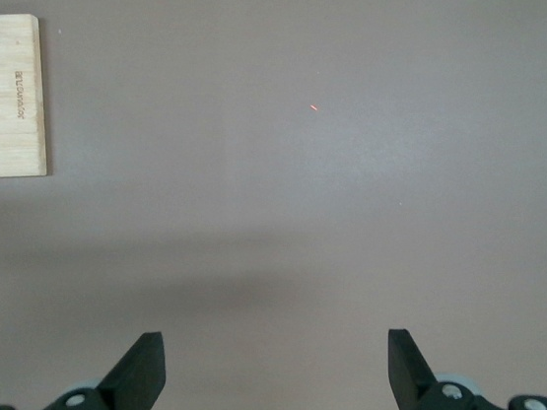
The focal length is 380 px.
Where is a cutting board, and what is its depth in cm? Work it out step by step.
Location: (14, 91)
Edges: (15, 15), (15, 175)
Apparent span = 175 - 15 = 160 px
Real span ≈ 23.7 cm
Depth = focal length × real span / apparent span = 380 × 23.7 / 160 = 56.3 cm
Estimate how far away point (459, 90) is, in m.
0.57
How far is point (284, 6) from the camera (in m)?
0.56
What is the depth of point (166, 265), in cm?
58.4
